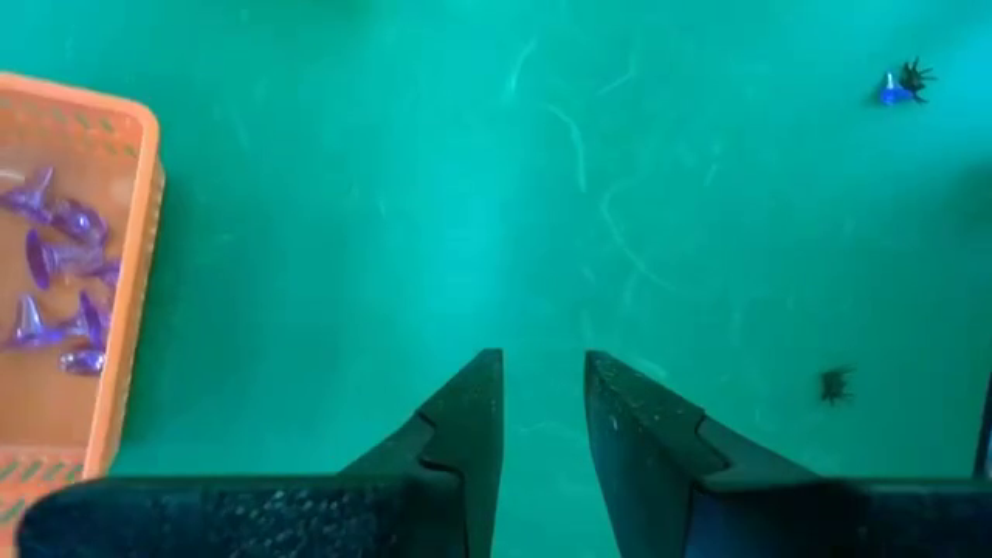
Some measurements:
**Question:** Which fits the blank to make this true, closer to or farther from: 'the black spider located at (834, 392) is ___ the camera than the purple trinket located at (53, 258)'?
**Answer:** farther from

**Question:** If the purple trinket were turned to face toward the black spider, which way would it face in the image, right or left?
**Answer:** right

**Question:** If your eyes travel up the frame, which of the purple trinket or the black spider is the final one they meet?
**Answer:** the purple trinket

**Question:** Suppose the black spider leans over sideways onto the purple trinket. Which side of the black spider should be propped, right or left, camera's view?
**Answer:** left

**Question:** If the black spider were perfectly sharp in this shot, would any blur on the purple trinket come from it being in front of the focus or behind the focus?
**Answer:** in front of the focus

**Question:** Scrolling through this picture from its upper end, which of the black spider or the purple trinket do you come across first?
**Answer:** the purple trinket

